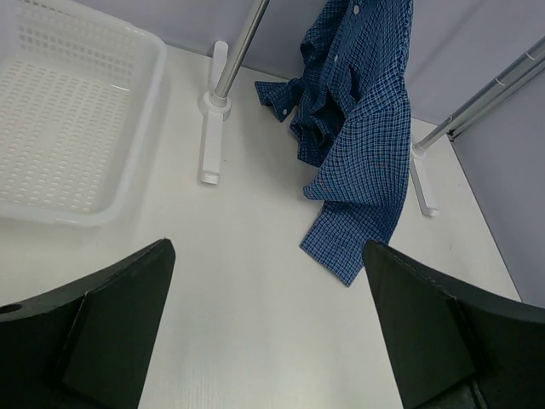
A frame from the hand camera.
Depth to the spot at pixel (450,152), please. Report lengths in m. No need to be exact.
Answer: 0.95 metres.
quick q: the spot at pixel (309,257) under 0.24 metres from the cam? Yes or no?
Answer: No.
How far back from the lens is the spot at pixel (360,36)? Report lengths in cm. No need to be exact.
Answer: 47 centimetres.
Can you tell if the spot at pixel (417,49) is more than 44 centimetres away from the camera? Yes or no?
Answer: Yes.
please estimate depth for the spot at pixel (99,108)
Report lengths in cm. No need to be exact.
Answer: 54 centimetres.
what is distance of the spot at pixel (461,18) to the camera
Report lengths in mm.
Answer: 723 millimetres.
